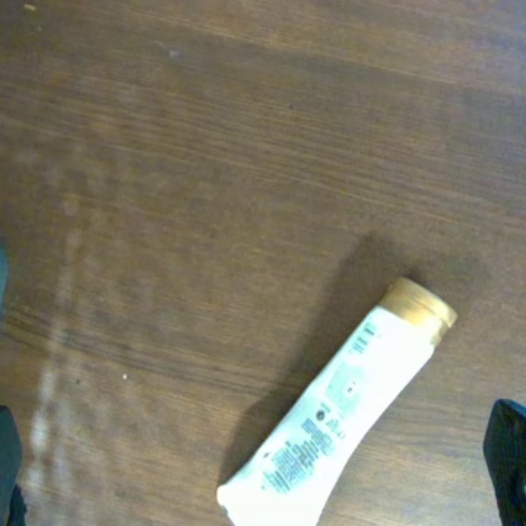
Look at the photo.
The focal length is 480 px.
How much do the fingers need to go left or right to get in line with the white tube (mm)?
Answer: 14 millimeters right
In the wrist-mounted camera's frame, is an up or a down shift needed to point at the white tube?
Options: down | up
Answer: down
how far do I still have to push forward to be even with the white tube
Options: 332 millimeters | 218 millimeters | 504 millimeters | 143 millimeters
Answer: 143 millimeters
